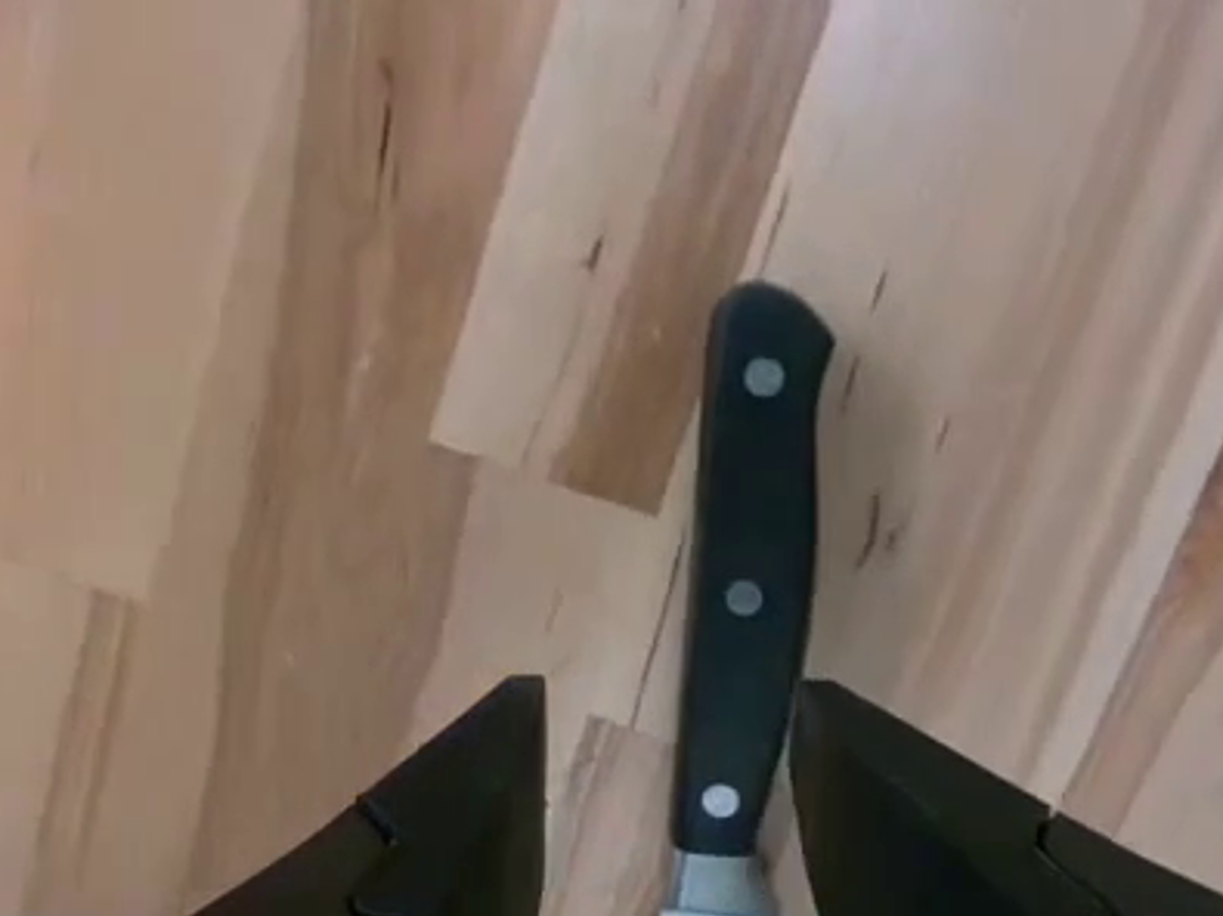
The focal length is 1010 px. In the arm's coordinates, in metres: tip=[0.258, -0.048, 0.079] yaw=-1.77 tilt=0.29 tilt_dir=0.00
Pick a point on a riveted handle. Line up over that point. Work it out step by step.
Riveted handle: at (738, 589)
Spot straight below the gripper: (653, 641)
Gap right in the picture: about 0.014 m
Gap up in the picture: about 0.012 m
Picture right, in the arm's axes = (cos(yaw), sin(yaw)) = (cos(-1.77), sin(-1.77)) = (-0.198, -0.980)
Picture up, in the arm's axes = (-sin(yaw), cos(yaw)) = (0.980, -0.198)
Move = gap right * picture right + gap up * picture up = 0.014 * (-0.198, -0.980) + 0.012 * (0.980, -0.198) = (0.009, -0.016) m
New position = tip + move = (0.258, -0.048) + (0.009, -0.016) = (0.267, -0.064) m
Length of the move = sqrt(0.009^2 + (-0.016)^2) = 0.018 m
Already lined up (within 0.02 m)? 0.018 < 0.02, so yes
